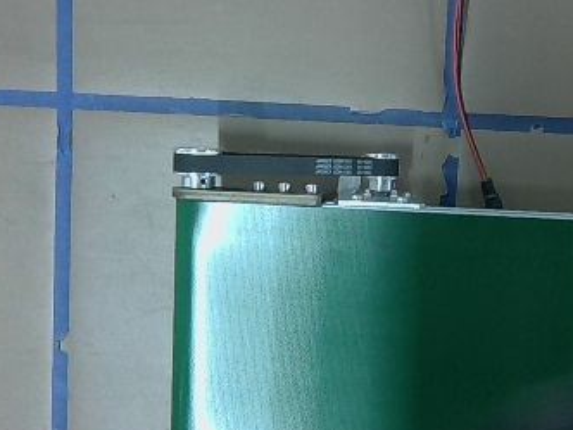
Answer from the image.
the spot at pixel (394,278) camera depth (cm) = 43.1
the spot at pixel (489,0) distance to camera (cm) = 47.2
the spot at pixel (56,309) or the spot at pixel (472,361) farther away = spot at pixel (56,309)
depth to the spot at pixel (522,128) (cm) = 48.0
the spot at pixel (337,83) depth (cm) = 49.0
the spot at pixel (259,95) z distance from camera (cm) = 49.7
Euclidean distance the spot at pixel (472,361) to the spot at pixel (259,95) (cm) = 20.4
